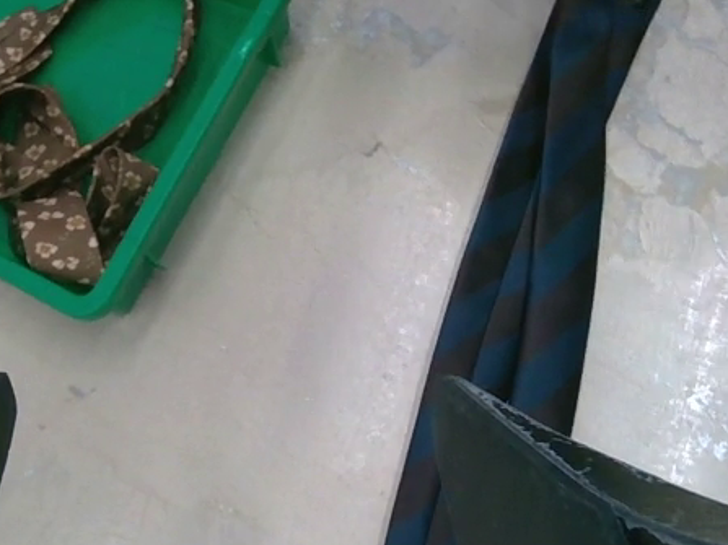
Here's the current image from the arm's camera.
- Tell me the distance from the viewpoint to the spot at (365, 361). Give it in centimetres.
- I'd estimate 39.3cm.
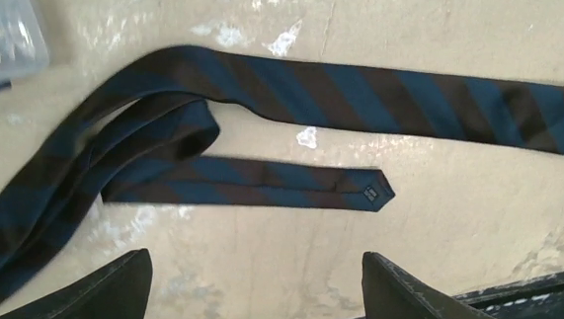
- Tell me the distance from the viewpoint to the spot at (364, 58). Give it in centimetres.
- I'd estimate 31.4cm.
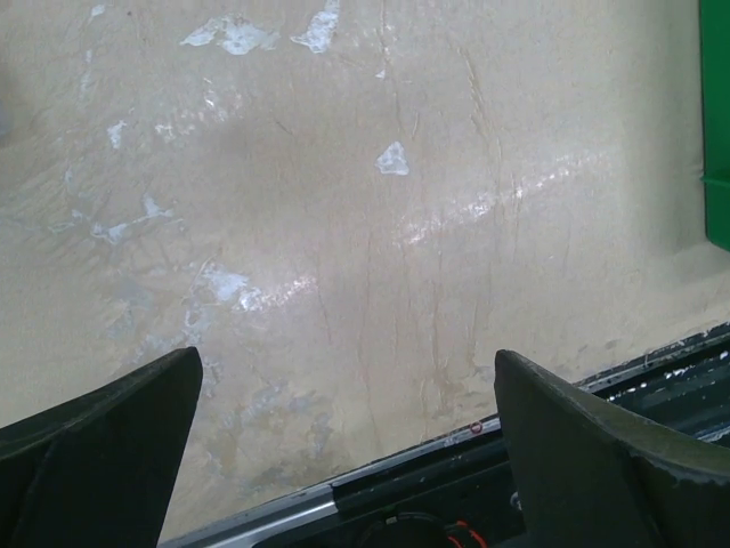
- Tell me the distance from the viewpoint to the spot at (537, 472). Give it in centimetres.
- I'd estimate 10.8cm.
